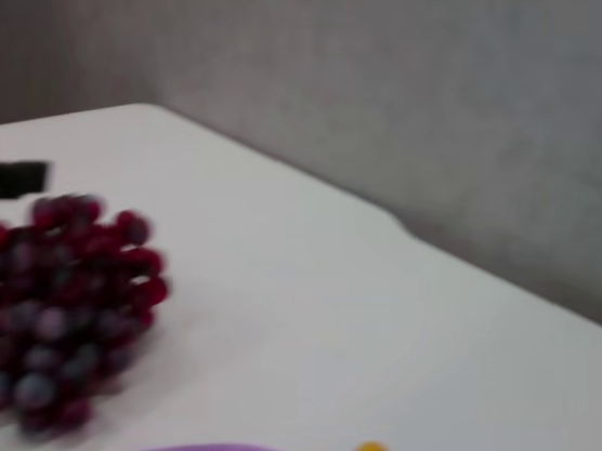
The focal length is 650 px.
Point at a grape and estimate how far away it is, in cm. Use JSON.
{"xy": [68, 305], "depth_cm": 36.6}
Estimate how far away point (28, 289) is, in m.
0.36
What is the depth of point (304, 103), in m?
0.71
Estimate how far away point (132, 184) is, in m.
0.64
